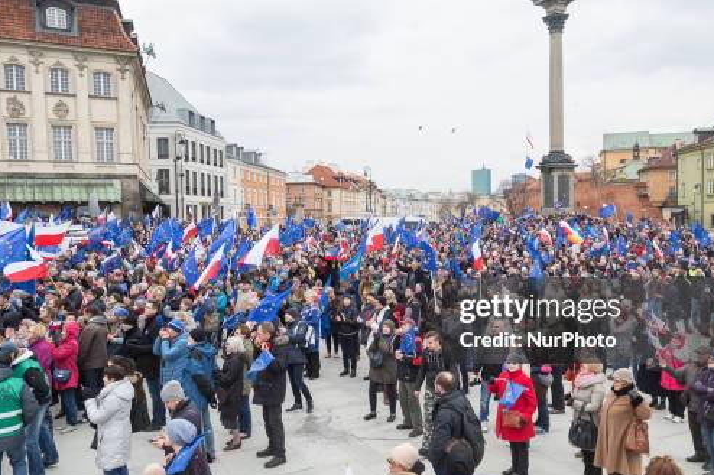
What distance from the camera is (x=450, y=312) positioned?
389 inches

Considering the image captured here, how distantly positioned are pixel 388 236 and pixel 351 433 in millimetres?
20417

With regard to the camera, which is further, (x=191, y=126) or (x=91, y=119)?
(x=191, y=126)

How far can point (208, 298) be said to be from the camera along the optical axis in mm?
11734

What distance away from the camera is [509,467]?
757 centimetres

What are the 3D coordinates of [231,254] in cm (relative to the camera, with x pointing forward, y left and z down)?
(1809, 376, 52)

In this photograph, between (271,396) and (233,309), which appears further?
(233,309)

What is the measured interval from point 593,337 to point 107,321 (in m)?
7.81

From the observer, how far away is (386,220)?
42.0m

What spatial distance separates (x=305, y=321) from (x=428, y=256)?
8.94 metres

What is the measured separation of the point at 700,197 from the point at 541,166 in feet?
111

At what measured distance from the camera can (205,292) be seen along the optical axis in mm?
12760

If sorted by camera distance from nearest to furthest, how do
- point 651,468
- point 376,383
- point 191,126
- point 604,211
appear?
point 651,468 < point 376,383 < point 604,211 < point 191,126

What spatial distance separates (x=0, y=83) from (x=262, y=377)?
34.4 meters

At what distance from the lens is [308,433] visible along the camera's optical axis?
886cm

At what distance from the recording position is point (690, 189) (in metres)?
67.0

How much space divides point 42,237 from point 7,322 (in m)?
7.11

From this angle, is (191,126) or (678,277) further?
(191,126)

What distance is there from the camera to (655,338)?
943 centimetres

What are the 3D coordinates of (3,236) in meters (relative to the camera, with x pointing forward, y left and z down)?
(13.54, 7.93, -0.04)

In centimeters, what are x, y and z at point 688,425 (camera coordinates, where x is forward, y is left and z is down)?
(838, -462, 261)

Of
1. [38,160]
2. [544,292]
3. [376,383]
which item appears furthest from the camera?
[38,160]

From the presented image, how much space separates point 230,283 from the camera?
16.4m
